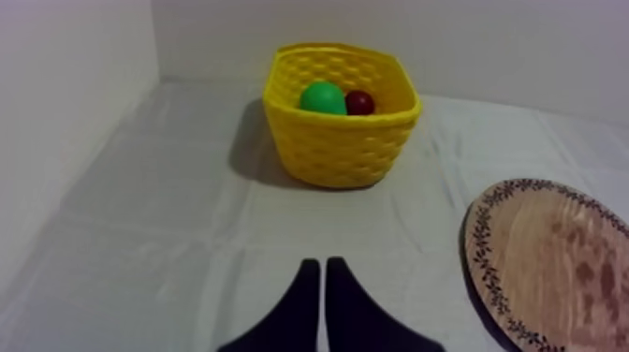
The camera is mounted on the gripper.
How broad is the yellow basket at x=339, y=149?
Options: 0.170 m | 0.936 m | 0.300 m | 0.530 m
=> 0.170 m
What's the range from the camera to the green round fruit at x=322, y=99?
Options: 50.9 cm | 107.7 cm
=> 50.9 cm
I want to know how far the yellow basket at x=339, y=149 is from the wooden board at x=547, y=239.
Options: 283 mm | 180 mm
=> 283 mm
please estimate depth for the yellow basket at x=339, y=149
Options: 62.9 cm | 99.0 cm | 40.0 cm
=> 40.0 cm
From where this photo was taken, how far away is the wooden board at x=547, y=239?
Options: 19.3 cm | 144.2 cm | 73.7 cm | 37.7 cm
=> 37.7 cm
